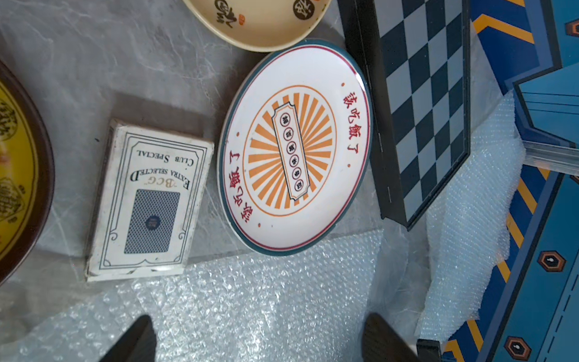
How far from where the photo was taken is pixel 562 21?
411 millimetres

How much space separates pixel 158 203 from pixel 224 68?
3.90 inches

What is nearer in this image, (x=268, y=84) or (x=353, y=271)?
(x=268, y=84)

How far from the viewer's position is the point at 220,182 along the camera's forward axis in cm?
21.4

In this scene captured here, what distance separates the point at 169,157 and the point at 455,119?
358 mm

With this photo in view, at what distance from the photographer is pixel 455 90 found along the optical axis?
373 mm

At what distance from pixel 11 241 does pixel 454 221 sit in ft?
1.891

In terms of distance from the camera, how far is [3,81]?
0.125m

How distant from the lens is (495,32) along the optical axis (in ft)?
1.555

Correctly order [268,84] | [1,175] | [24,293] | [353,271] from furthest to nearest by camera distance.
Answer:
[353,271], [268,84], [24,293], [1,175]

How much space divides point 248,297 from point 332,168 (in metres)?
0.144

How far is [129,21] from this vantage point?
164mm

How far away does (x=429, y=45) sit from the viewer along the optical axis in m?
0.310

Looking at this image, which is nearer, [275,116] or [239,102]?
[239,102]

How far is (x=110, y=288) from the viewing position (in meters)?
0.203

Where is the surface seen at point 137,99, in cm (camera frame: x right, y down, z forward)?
(-9.5, -4.8, 17.9)

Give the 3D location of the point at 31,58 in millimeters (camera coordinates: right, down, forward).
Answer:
(-132, -59, 140)

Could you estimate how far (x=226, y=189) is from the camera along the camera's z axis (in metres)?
0.222

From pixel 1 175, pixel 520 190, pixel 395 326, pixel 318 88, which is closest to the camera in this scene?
pixel 1 175

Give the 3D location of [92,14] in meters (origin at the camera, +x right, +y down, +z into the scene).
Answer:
(-0.108, -0.085, 0.151)

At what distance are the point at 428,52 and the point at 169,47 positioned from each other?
25.5 centimetres

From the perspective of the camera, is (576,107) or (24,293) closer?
(24,293)

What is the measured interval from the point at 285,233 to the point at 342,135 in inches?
4.22
